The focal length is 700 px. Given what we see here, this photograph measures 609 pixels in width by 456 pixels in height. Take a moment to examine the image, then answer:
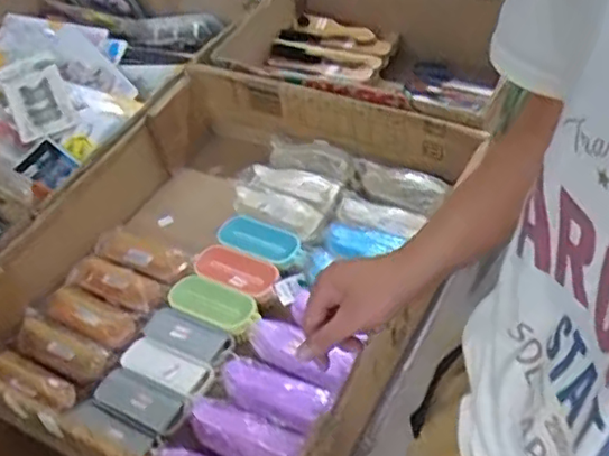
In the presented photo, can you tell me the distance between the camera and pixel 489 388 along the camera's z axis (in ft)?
1.574

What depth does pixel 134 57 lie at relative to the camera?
3.884ft

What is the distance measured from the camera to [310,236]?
0.963m

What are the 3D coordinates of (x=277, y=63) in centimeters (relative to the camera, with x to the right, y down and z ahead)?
(-4.4, -27.1, 114.7)

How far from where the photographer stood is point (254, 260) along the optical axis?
0.936m

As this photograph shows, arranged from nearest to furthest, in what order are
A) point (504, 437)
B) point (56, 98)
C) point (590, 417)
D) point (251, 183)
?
point (590, 417) → point (504, 437) → point (251, 183) → point (56, 98)

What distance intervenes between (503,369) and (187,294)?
0.530m

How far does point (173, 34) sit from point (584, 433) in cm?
98.8

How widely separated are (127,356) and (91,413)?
0.280ft

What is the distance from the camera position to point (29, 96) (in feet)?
3.683

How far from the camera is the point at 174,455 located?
72.9 cm

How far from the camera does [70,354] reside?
880mm

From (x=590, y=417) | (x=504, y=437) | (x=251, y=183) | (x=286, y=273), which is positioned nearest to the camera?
(x=590, y=417)

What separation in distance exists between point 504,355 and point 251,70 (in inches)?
27.36

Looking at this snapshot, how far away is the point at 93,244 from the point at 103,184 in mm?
92

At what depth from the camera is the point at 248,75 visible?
40.71 inches

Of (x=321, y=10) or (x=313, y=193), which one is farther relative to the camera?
(x=321, y=10)

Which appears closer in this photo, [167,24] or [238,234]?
[238,234]

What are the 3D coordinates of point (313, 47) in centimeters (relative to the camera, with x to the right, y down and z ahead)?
(1.5, -30.2, 116.8)

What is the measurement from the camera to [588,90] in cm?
32.5

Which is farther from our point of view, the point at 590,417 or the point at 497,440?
the point at 497,440

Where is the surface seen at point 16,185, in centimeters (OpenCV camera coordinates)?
(-44.7, -6.6, 107.6)

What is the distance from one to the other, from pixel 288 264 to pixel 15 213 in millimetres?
379
